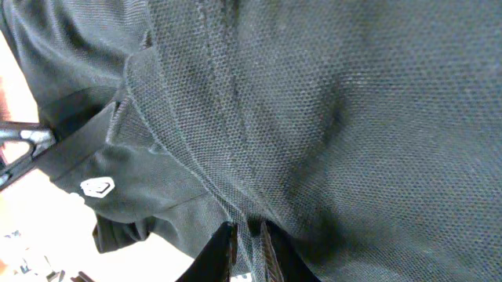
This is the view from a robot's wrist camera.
Q: sideways move needed to align with the garment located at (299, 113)? In cm, please. Use a full sentence.
A: The side-to-side move that centers the gripper on the garment is 1.4 cm right.
